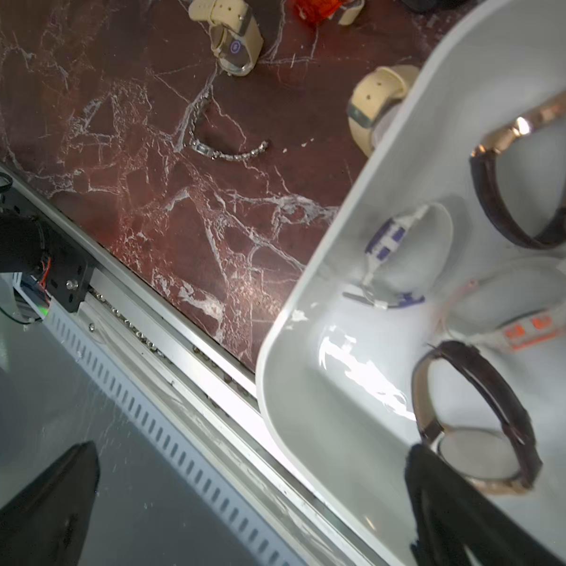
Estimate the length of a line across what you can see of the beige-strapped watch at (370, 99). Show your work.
True size ≈ 1.7 cm
Edges: (354, 89), (387, 109)
Size in the image = √((387 - 354)² + (109 - 89)²) = 39 px
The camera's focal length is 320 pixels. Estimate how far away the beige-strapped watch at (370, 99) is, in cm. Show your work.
Distance from the camera = focal length · true size / size in the image = 320 · 1.7 / 39 = 13.9 cm
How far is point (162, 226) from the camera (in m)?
0.309
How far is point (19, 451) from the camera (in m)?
0.451
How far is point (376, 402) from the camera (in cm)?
22.0
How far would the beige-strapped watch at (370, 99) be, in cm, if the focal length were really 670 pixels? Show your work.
Distance from the camera = focal length · true size / size in the image = 670 · 1.7 / 39 = 29.2 cm
